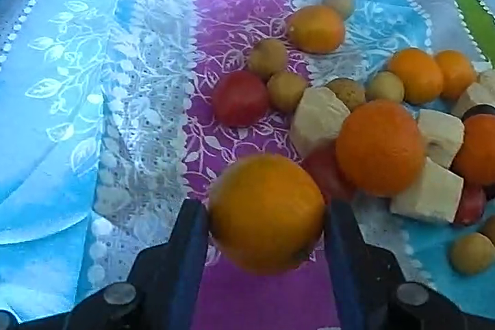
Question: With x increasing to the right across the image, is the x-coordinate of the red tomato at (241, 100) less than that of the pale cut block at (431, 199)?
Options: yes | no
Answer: yes

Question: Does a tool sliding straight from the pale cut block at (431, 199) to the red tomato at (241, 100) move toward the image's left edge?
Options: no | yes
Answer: yes

